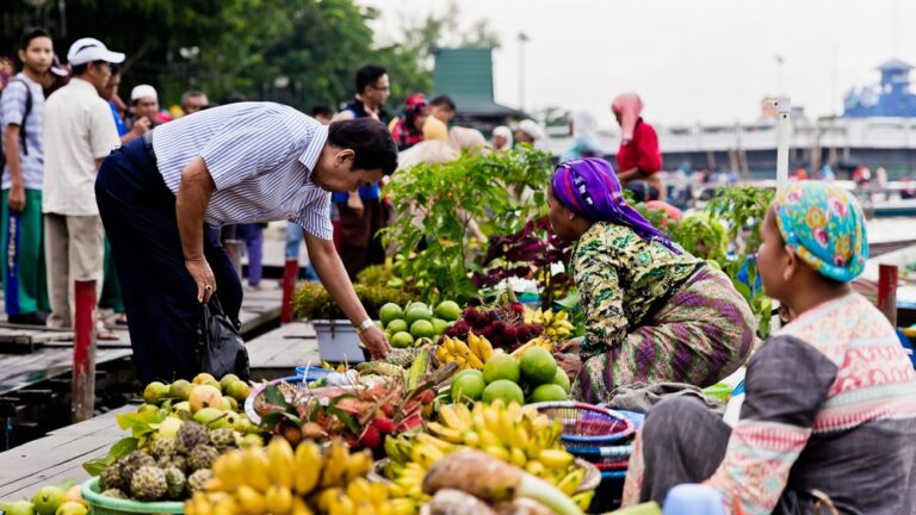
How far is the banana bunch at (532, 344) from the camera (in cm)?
473.4
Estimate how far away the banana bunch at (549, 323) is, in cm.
553.1
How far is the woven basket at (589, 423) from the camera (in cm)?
349.0
